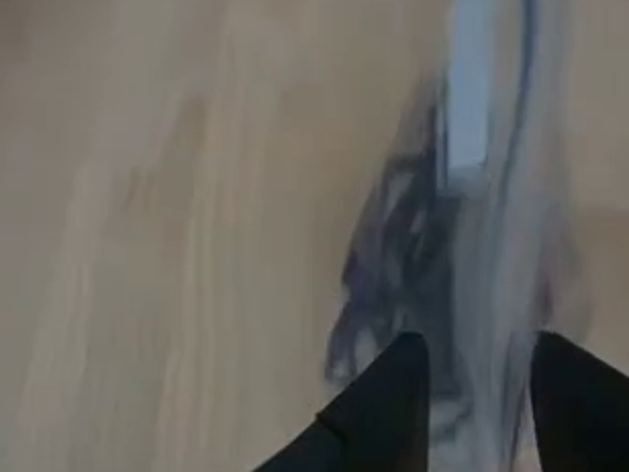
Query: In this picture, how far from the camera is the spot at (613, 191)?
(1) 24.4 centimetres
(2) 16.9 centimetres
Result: 1
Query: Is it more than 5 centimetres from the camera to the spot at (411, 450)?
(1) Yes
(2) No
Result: 1
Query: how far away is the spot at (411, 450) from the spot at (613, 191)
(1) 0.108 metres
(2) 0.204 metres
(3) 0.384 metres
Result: 2
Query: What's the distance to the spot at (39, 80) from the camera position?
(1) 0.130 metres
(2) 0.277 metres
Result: 2
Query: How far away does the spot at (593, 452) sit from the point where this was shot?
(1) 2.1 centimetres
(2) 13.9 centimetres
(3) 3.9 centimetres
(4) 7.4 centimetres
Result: 4
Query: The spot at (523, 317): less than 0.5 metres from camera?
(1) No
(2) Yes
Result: 2
